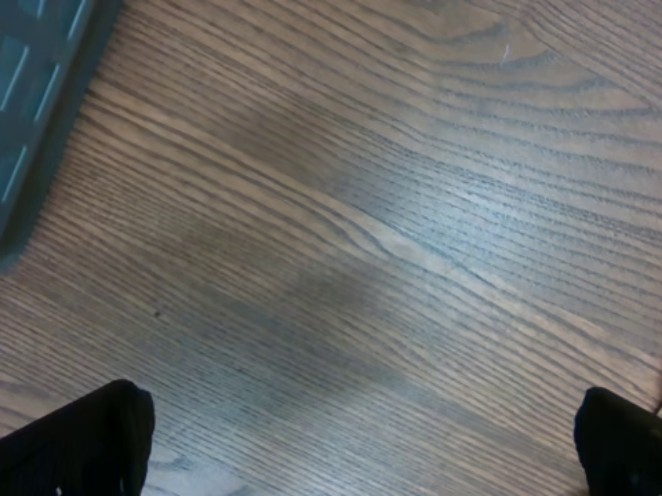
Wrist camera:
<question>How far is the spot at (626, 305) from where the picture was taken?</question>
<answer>23.7 centimetres</answer>
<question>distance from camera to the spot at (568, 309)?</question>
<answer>23.8 centimetres</answer>
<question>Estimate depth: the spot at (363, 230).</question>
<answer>23.8 centimetres</answer>
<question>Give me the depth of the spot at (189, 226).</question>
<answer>24.0 centimetres</answer>
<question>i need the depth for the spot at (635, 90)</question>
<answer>23.1 centimetres</answer>
